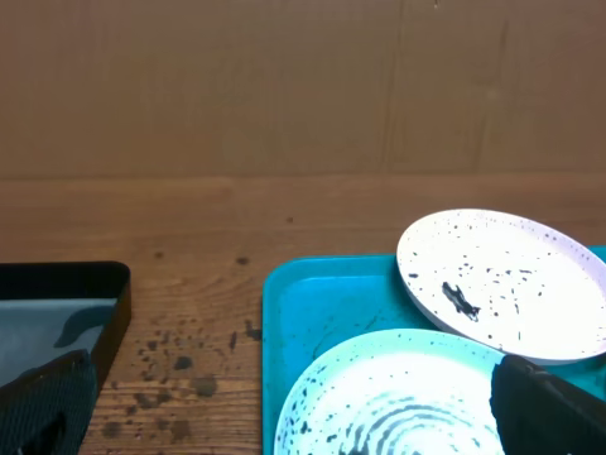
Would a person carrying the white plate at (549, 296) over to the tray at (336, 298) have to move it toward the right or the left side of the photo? left
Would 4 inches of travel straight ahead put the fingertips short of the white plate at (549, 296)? Yes.
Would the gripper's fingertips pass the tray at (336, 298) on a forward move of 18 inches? Yes.
